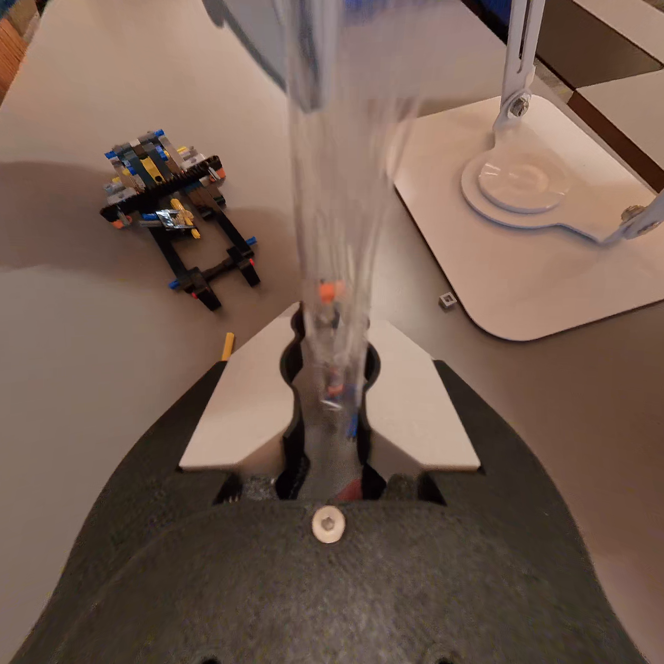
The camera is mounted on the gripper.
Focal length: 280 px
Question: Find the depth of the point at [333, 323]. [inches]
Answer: About 2.8 inches.

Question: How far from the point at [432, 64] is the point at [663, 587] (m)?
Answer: About 0.440 meters.

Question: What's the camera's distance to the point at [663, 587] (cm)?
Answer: About 12.2 centimeters.

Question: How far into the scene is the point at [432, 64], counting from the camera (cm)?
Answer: About 30.1 centimeters.

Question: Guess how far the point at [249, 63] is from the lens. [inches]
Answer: About 13.0 inches.

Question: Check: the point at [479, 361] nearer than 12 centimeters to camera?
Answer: No.

